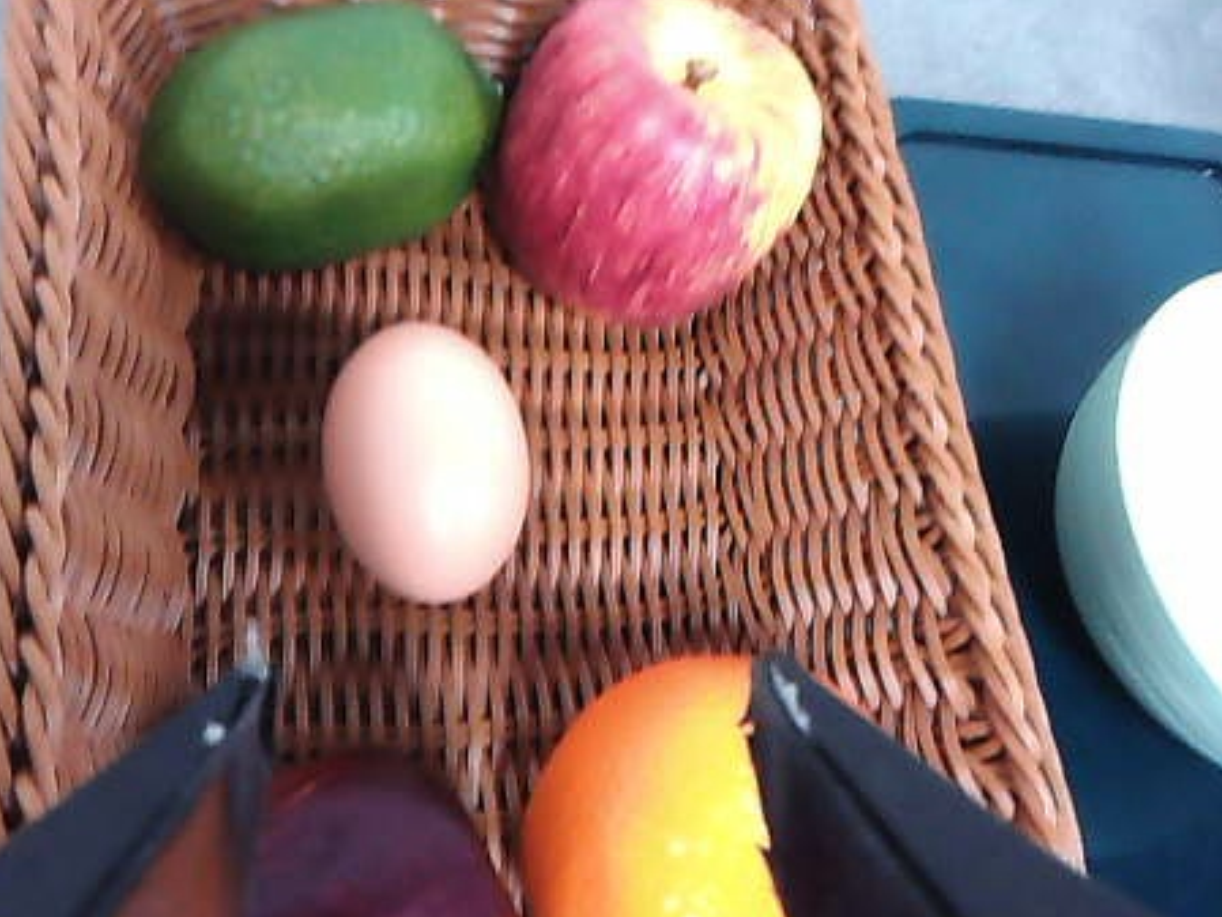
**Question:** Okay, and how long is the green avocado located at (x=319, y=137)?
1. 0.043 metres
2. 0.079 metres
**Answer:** 2. 0.079 metres

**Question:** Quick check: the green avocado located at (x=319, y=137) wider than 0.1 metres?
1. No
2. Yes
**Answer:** 1. No

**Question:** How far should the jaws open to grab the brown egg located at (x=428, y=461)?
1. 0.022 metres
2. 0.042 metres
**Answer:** 2. 0.042 metres

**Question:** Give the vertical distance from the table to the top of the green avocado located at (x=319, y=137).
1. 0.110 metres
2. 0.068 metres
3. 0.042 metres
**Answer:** 2. 0.068 metres

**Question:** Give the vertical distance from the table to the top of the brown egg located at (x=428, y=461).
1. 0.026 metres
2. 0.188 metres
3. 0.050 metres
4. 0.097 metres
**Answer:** 3. 0.050 metres

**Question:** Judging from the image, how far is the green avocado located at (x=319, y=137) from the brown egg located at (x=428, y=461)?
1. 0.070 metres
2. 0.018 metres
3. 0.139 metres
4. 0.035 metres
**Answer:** 1. 0.070 metres

